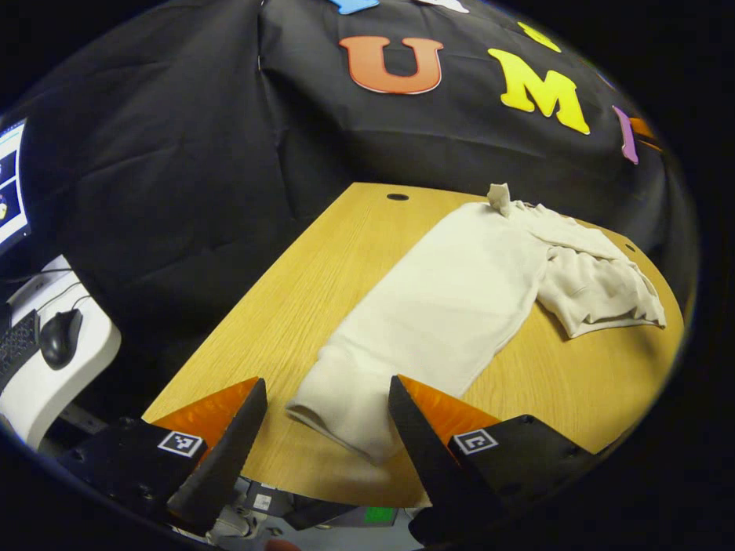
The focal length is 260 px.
pixel <318, 438> distance from lens	122 mm
camera depth of the small white square tag at <180, 443>	48 mm
closer one (pixel <431, 205>, pixel <363, 219>)	pixel <363, 219>
pixel <209, 163> or pixel <238, 385> farther away	pixel <209, 163>
pixel <208, 110> z distance from camera	416 mm
range to pixel <370, 404>	139 mm
d(the small white square tag at <180, 443>, pixel <318, 438>)	95 mm
